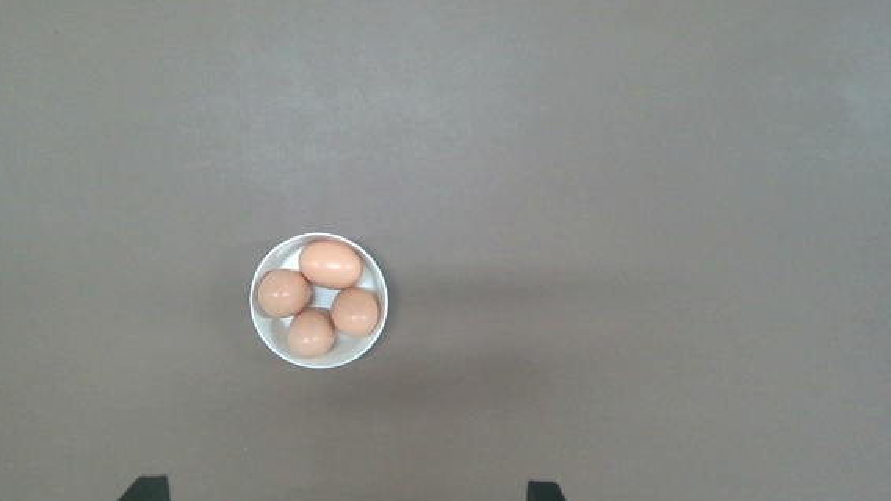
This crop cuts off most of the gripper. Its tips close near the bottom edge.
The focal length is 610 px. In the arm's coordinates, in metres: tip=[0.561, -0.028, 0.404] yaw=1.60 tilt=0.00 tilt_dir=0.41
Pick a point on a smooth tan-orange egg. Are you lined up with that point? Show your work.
Smooth tan-orange egg: pixel (284, 288)
Going straight down, the gripper lands at: (377, 289)
Error right in the picture ≈ -0.079 m
Error up in the picture ≈ 0.005 m
Picture right, in the arm's axes = (cos(yaw), sin(yaw)) = (cos(1.60), sin(1.60)) = (-0.029, 1.000)
Picture up, in the arm's axes = (-sin(yaw), cos(yaw)) = (-1.000, -0.029)
Move = error right × picture right + error up × picture up = -0.079 × (-0.029, 1.000) + 0.005 × (-1.000, -0.029) = (-0.003, -0.079) m
Goal = tip + move = (0.561, -0.028) + (-0.003, -0.079) = (0.558, -0.107) m
Length of the move = √((-0.003)² + (-0.079)²) = 0.079 m
Lined up (within 0.02 m)? 0.079 ≥ 0.02, so no
